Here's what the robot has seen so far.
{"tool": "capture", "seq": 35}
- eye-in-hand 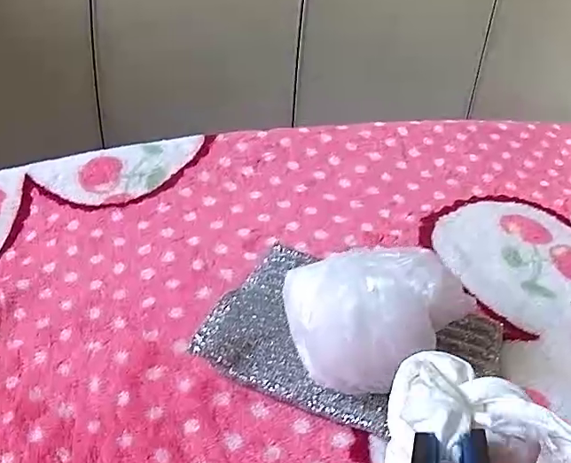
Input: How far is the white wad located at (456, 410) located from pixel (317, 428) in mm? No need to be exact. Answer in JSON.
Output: {"result_mm": 105}
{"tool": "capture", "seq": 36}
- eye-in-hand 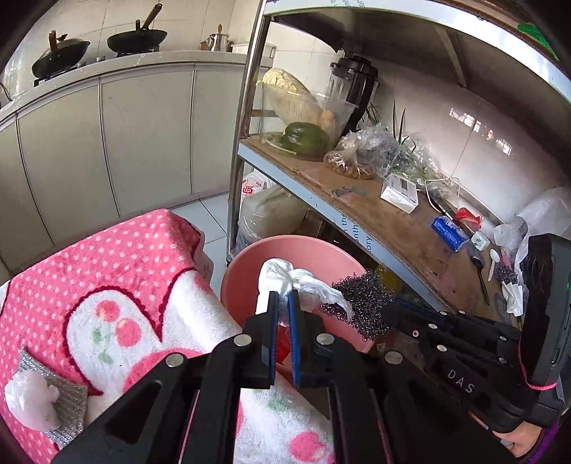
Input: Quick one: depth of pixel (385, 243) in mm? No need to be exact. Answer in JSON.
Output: {"result_mm": 309}
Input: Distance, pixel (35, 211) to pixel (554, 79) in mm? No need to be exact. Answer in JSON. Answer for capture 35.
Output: {"result_mm": 1176}
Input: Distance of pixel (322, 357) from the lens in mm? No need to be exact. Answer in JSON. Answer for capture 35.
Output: {"result_mm": 194}
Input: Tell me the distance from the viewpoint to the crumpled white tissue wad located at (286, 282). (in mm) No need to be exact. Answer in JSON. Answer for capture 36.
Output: {"result_mm": 124}
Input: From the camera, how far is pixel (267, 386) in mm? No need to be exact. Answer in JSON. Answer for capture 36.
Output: {"result_mm": 67}
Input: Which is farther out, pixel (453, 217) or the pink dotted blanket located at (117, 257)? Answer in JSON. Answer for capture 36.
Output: {"result": "pixel (453, 217)"}
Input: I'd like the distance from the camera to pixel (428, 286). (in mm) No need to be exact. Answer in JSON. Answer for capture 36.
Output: {"result_mm": 267}
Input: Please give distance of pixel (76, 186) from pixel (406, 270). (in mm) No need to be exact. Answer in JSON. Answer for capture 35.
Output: {"result_mm": 227}
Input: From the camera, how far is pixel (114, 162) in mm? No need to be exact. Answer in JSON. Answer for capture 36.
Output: {"result_mm": 660}
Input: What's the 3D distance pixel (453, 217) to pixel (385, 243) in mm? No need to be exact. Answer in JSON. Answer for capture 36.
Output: {"result_mm": 287}
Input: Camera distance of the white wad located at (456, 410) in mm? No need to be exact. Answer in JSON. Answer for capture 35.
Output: {"result_mm": 113}
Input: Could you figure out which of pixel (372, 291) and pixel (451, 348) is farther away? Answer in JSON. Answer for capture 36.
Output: {"result": "pixel (372, 291)"}
